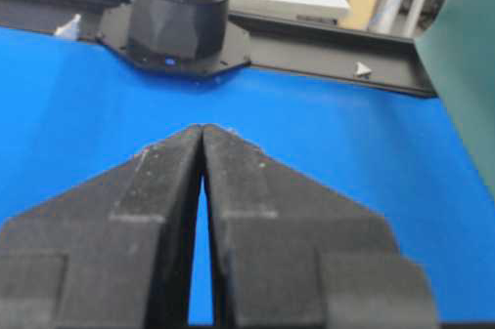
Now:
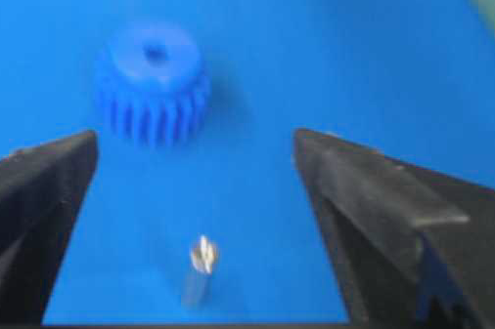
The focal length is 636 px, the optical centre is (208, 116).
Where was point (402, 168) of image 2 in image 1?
on the gripper
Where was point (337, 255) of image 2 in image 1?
on the gripper
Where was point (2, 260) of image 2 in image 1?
on the gripper
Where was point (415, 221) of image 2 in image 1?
on the gripper
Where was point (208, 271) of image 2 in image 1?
out of view
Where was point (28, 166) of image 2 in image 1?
on the gripper
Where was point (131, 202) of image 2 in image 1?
out of view
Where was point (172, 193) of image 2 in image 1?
out of view
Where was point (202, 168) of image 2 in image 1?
out of view
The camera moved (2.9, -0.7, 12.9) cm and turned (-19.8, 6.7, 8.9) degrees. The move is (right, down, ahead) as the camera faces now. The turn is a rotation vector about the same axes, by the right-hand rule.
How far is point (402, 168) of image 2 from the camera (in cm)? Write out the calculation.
In image 1: it moves with the camera, so can't triangulate
Depth by eye ≈ 10.4 cm
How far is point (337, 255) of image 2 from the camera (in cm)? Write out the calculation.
In image 1: it moves with the camera, so can't triangulate
Depth by eye ≈ 12.7 cm
